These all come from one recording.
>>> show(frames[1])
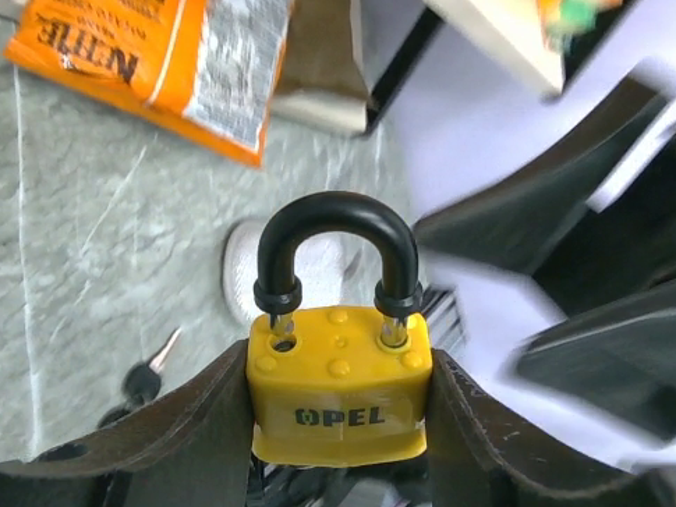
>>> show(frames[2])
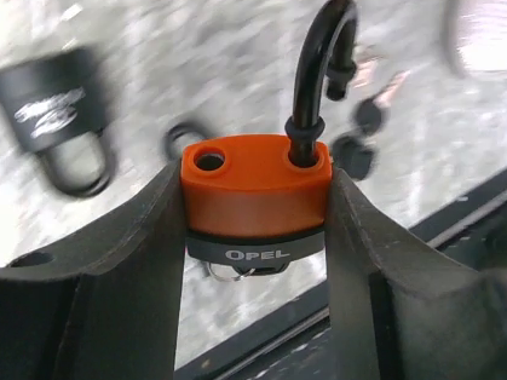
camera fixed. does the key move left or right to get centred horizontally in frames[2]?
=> Left
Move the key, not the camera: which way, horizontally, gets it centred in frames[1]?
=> Right
